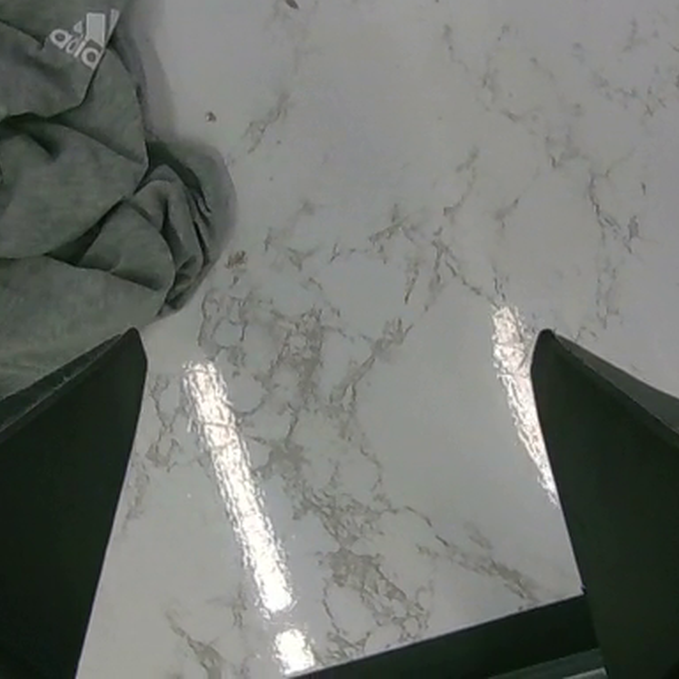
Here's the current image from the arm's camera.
Would the test x < width / 2 evaluate to true for the small white chest logo seen at (x=85, y=41)?
a) no
b) yes
Answer: b) yes
Swinging the camera right or left: which one points it more at the small white chest logo seen at (x=85, y=41)?
a) right
b) left
Answer: b) left
Cropping away the half of the image without the part of the grey cloth seen at (x=18, y=223), which half would be kept, right or left?
a) left
b) right
Answer: a) left
